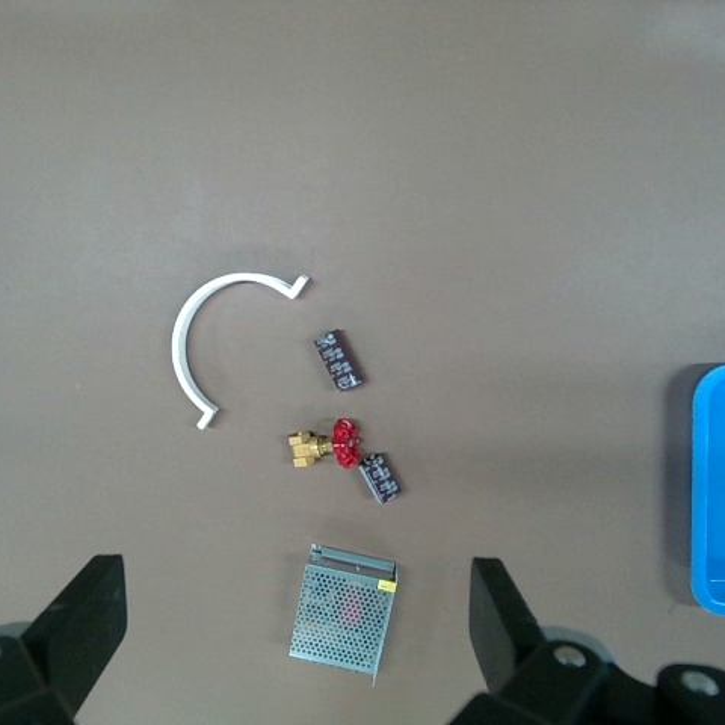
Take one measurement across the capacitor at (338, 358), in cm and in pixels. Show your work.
Actual span ≈ 6.6 cm
Edge pixels: (325, 332), (354, 389)
Apparent span = √((354 - 325)² + (389 - 332)²) = 64 px
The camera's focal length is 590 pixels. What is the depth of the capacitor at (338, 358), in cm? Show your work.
Distance from the camera = focal length · actual span / apparent span = 590 · 6.6 / 64 = 60.8 cm
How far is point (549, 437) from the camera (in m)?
0.63
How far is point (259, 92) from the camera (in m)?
0.61
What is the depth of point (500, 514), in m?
0.64
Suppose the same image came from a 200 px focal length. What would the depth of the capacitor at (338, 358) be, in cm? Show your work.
Distance from the camera = focal length · actual span / apparent span = 200 · 6.6 / 64 = 20.6 cm
